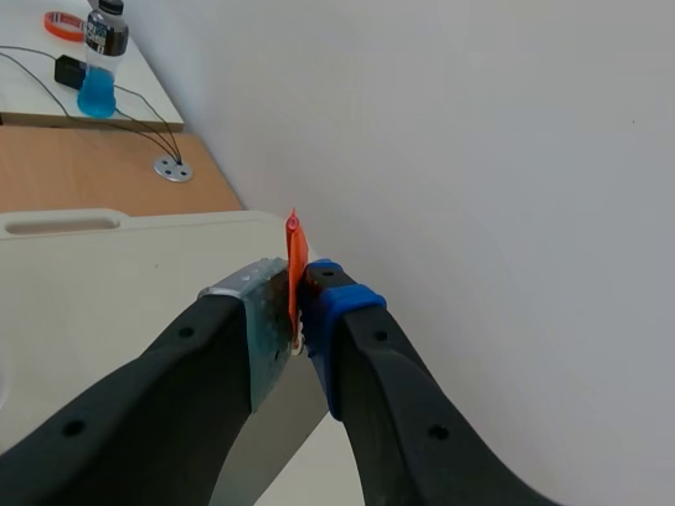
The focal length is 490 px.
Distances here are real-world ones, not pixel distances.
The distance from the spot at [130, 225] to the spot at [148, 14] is 887 mm.
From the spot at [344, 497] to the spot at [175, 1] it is 1071 mm.
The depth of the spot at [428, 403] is 69 mm.
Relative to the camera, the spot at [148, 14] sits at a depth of 1181 mm.
